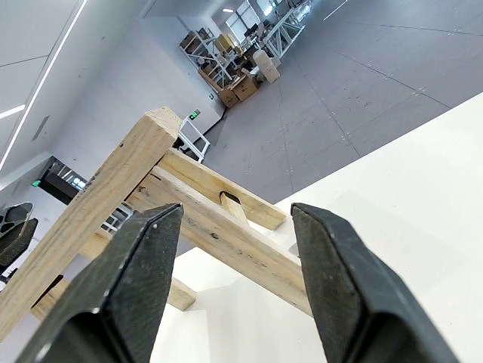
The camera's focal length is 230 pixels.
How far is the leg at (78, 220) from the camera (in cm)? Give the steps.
True span ≈ 2.8 cm
Opposite edges: (65, 209), (94, 233)
Span in pixels = √((94 - 65)² + (233 - 209)²) = 38 px
Distance = focal length × true span / span in pixels = 230 × 2.8 / 38 = 16.9 cm
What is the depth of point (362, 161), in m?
0.366
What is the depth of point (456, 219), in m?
0.222
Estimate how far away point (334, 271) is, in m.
0.063
